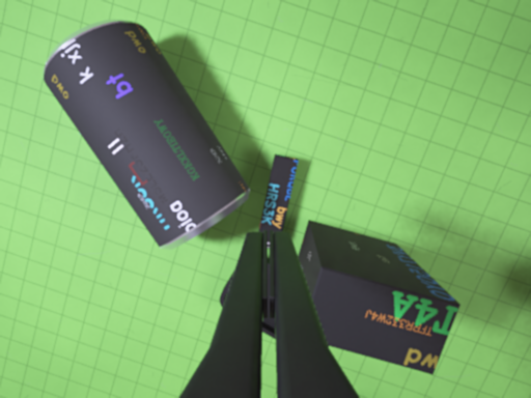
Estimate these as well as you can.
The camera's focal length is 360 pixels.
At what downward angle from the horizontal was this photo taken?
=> 80°
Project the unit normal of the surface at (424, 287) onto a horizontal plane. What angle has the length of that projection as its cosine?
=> 0°
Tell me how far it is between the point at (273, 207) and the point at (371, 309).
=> 3.9 inches
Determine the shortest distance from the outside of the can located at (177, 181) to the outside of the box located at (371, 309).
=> 1.8 inches
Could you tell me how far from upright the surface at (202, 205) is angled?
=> 69°
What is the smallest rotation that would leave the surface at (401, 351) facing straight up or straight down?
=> 0°
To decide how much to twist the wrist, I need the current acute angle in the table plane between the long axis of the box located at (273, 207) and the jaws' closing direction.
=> 78°
